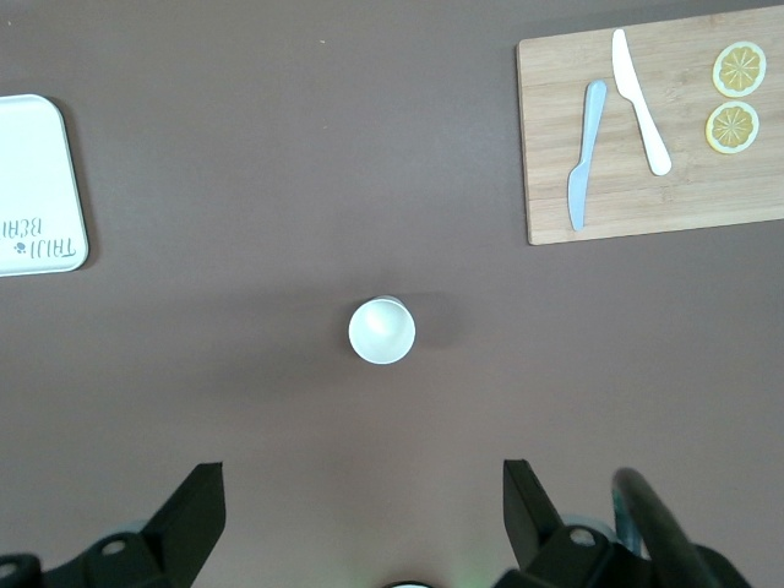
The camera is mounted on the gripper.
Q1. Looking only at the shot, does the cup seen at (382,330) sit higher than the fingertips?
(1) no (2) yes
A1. 2

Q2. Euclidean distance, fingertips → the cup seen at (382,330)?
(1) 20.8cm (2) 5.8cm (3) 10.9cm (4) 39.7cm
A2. 4

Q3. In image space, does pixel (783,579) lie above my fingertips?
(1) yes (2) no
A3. 2

